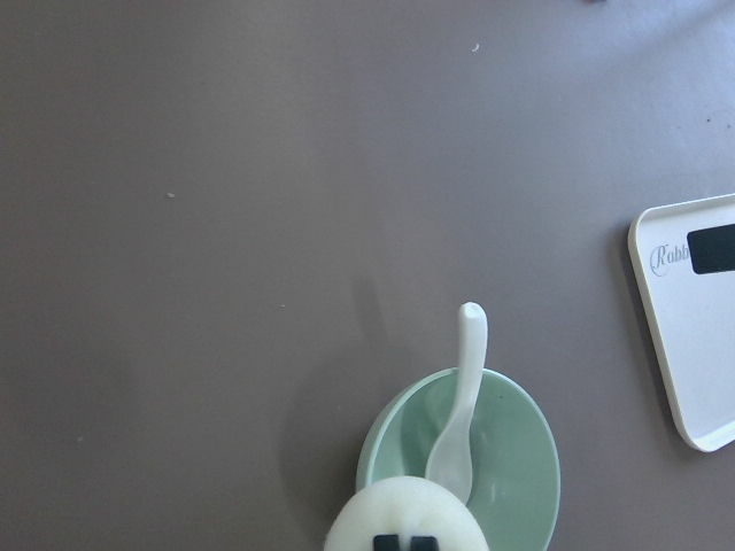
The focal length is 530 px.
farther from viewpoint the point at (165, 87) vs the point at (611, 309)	the point at (611, 309)
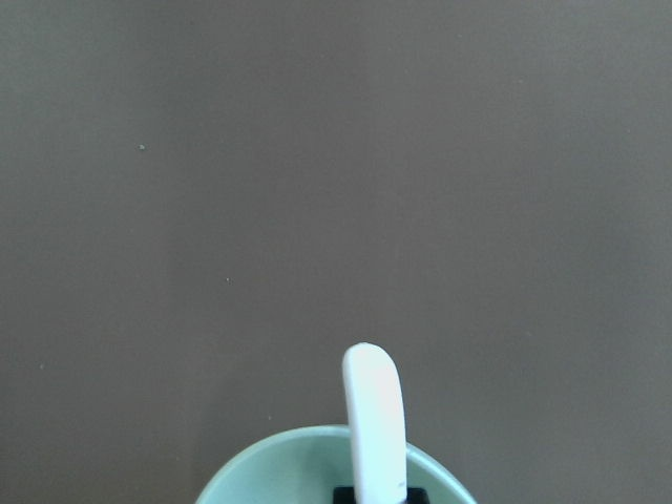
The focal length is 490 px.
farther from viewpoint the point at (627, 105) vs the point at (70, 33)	the point at (70, 33)
